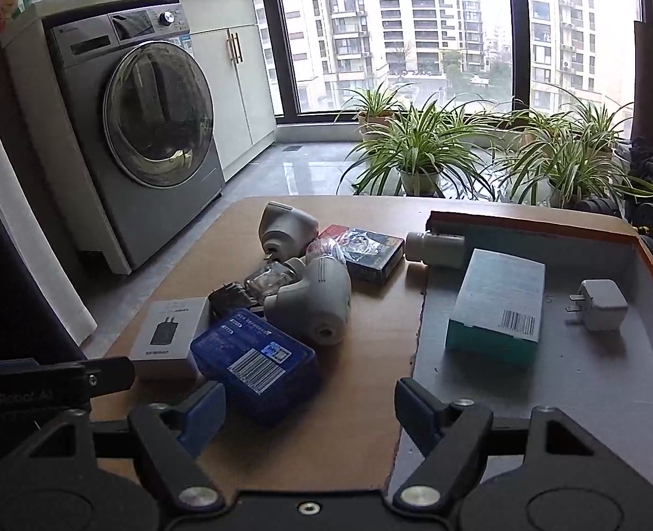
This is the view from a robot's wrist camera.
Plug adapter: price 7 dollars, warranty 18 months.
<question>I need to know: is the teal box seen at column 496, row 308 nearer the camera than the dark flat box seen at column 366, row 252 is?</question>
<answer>Yes</answer>
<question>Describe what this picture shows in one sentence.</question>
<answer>A black gripper faces a brown tabletop holding small boxes, white devices and a shallow tray, with a washing machine and leafy potted plants by a window behind it.</answer>
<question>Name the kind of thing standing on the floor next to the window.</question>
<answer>Potted plants</answer>
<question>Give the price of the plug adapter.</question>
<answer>The plug adapter costs 7 dollars.</answer>
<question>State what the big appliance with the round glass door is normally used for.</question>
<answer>It is used for washing clothes.</answer>
